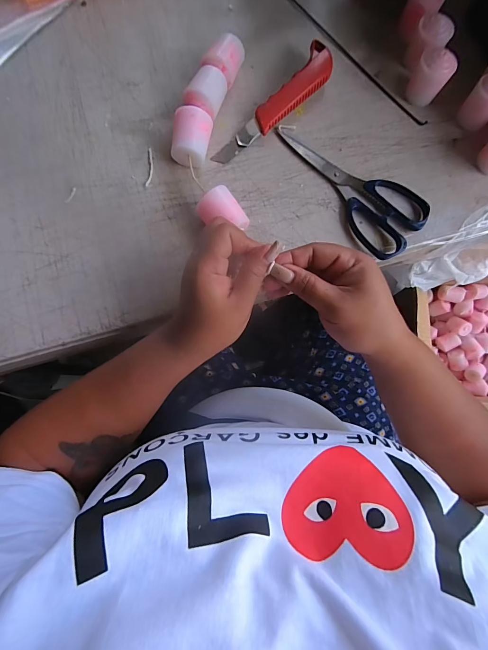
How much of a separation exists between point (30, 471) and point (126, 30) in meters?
0.469

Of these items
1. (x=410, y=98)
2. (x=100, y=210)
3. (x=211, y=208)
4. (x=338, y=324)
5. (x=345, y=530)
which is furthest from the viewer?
(x=410, y=98)

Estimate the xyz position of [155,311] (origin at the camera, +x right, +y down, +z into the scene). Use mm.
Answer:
(-88, -13, 314)

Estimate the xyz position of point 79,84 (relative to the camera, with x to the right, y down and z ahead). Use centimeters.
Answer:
(-18.2, -26.5, 35.0)

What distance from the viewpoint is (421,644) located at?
139 millimetres

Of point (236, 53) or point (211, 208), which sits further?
point (236, 53)

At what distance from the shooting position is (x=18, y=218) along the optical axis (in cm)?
31.9

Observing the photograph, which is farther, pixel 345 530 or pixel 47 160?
pixel 47 160

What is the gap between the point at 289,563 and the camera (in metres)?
0.163

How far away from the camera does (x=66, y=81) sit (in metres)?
0.350

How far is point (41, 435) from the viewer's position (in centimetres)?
26.5

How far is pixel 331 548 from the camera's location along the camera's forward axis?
172 mm

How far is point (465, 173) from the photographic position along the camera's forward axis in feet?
1.170

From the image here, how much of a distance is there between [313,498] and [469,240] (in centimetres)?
34.0

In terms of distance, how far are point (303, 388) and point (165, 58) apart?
42.6cm

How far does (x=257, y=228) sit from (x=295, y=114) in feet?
0.473

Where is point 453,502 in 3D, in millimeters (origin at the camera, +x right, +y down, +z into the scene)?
(124, 105, 188)

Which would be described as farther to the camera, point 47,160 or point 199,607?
point 47,160

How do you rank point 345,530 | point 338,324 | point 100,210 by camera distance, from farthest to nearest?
point 100,210, point 338,324, point 345,530

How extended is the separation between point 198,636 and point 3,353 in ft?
0.935

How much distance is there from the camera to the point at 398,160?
0.355 meters

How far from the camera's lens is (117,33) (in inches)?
14.22

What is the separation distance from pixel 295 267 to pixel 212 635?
21.9 cm
